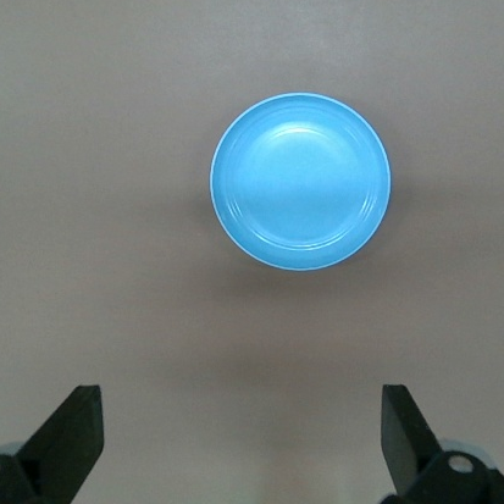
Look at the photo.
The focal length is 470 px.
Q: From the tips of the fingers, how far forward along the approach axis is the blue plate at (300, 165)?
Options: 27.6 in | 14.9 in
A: 14.9 in
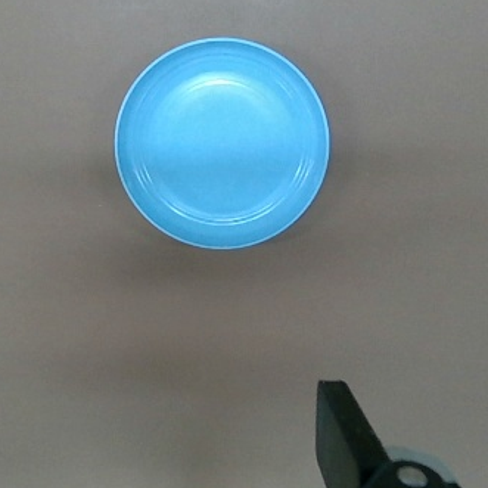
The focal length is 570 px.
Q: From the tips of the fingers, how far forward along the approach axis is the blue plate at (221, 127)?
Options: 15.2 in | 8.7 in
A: 15.2 in
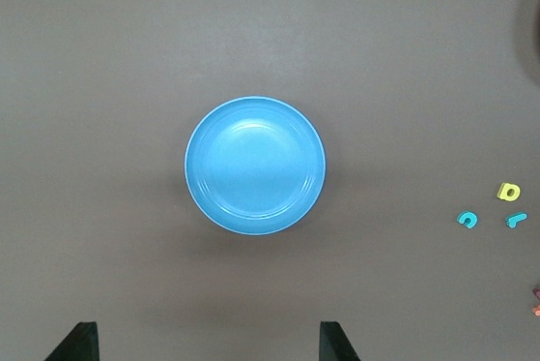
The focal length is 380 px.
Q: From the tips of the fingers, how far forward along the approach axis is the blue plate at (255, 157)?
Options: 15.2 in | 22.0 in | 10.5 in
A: 15.2 in
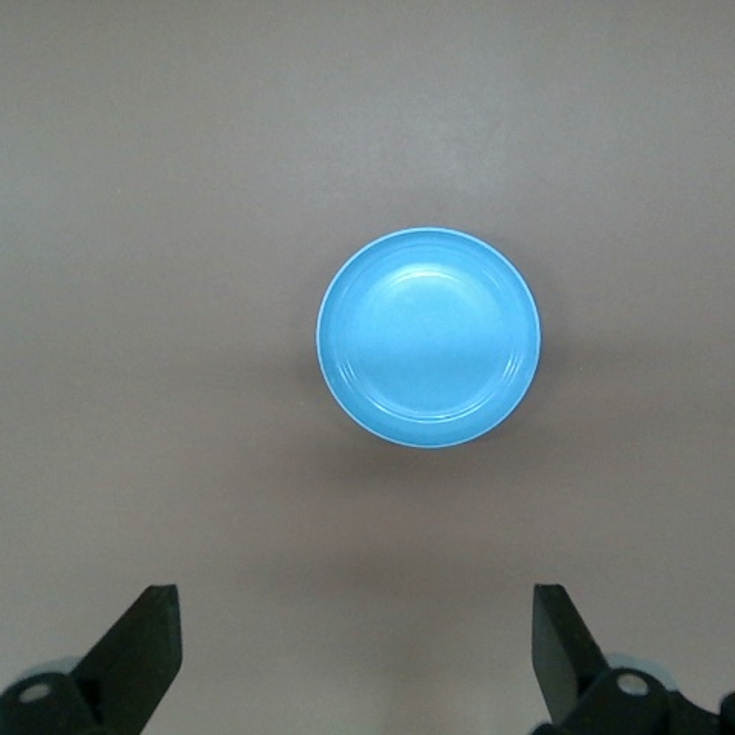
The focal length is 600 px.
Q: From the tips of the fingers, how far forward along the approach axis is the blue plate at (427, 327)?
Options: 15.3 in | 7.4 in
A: 15.3 in
